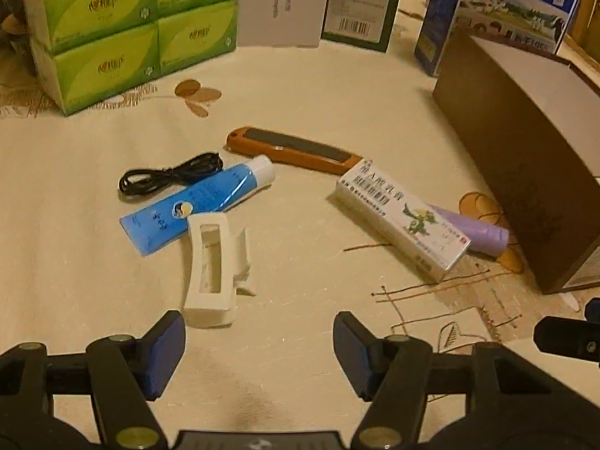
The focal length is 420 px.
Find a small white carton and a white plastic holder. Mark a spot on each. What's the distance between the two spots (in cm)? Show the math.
Small white carton: pixel (395, 213), depth ≈ 33.7 cm
White plastic holder: pixel (219, 255), depth ≈ 29.4 cm
Gap in the image plane ≈ 14.7 cm
Depth gap = 33.7 − 29.4 = 4.3 cm
Distance = √(gap in the image plane² + depth gap²) = √(14.7² + 4.3²) = 15.3 cm
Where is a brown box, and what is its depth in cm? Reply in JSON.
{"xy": [540, 132], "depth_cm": 32.7}
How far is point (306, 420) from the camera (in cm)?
24.1
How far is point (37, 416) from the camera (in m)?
0.06
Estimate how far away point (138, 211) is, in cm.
34.4
